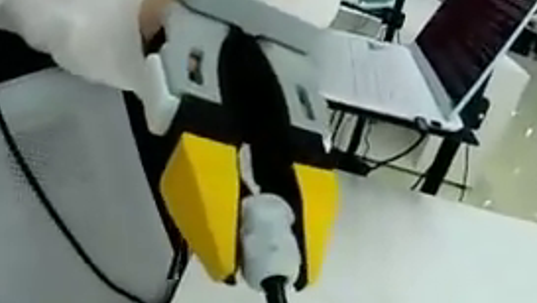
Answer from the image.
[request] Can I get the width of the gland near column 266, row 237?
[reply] I'd put it at 1.8 centimeters.
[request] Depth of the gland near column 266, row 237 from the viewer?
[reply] About 12.9 centimeters from the camera.
